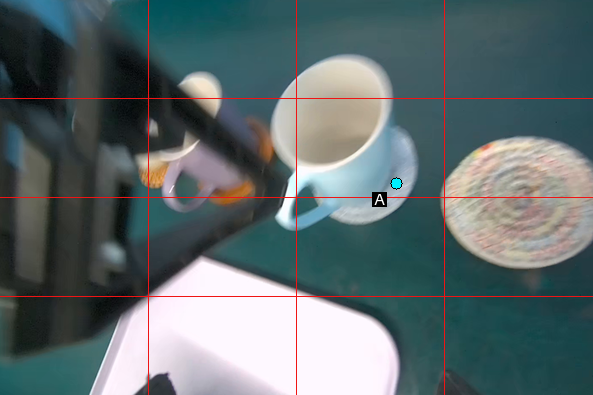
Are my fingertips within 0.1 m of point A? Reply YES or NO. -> NO
